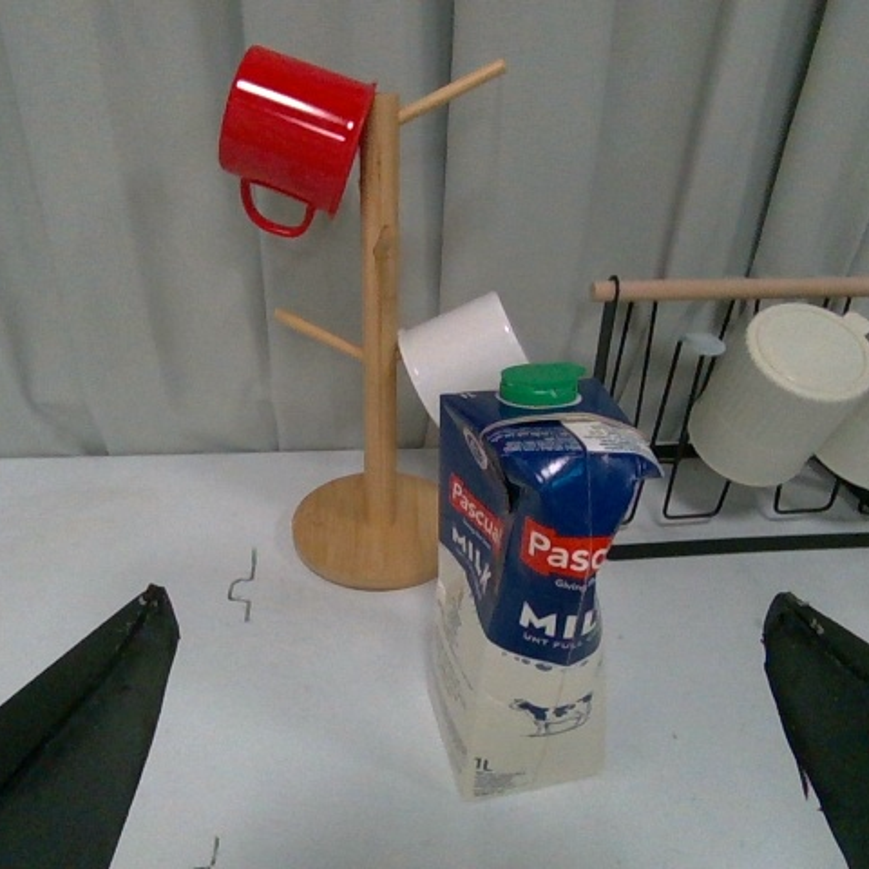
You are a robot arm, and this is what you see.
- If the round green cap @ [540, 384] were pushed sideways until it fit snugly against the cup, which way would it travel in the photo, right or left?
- Left
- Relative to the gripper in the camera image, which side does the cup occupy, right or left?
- Left
